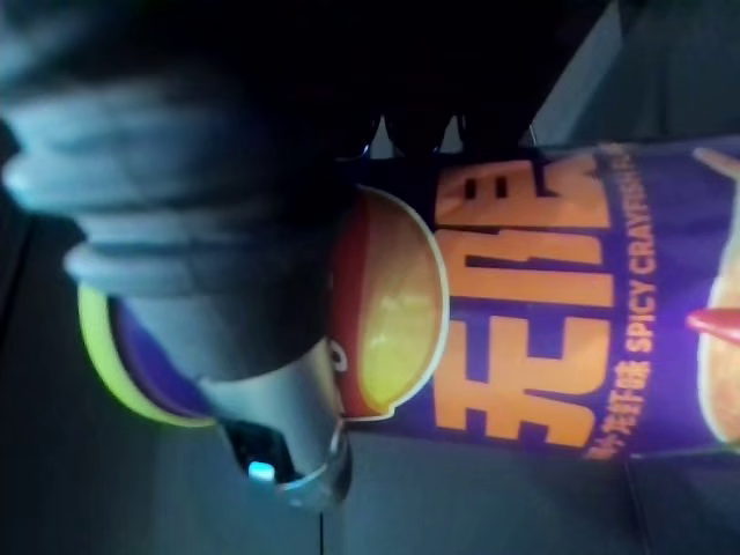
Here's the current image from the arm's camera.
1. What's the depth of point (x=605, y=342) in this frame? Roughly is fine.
I'd estimate 0.07 metres.
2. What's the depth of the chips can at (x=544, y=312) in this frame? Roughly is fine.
I'd estimate 0.07 metres.
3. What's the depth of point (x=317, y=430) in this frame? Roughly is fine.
I'd estimate 0.07 metres.
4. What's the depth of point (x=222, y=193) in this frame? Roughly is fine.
I'd estimate 0.05 metres.
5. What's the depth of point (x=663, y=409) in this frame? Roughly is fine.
I'd estimate 0.07 metres.
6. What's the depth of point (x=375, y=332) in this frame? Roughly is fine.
I'd estimate 0.08 metres.
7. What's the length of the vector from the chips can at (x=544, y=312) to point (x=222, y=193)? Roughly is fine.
~0.06 metres
